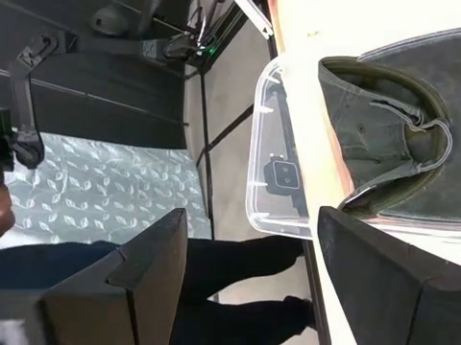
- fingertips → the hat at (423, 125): 24 cm
